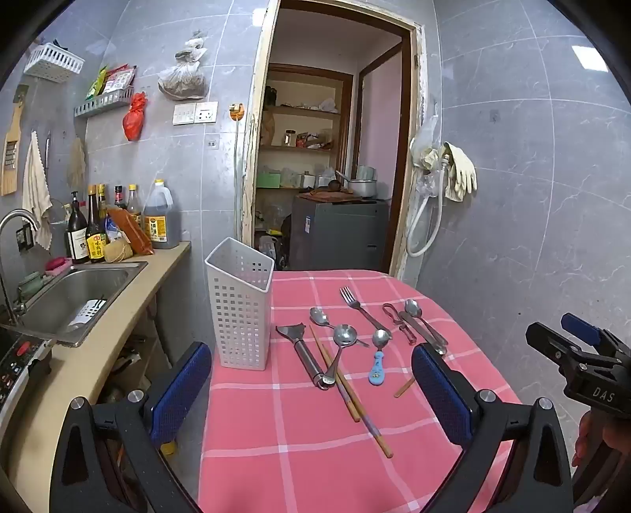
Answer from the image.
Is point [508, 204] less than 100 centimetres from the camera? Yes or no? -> Yes.
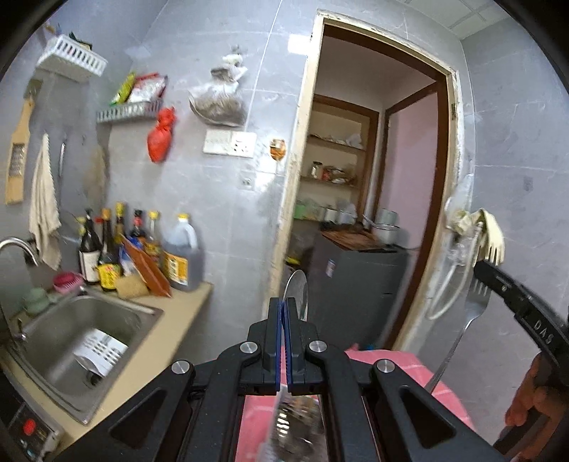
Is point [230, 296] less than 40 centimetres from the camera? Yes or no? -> No.
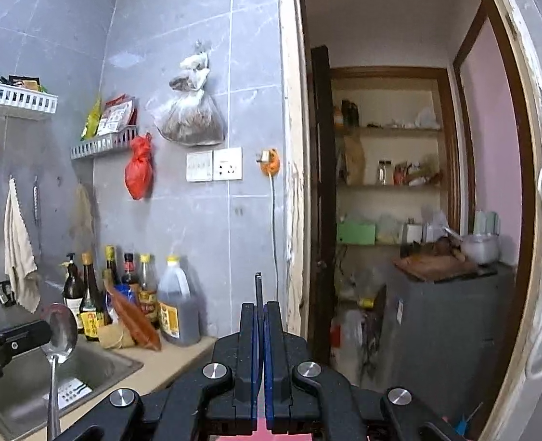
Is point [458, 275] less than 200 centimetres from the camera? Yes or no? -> Yes.
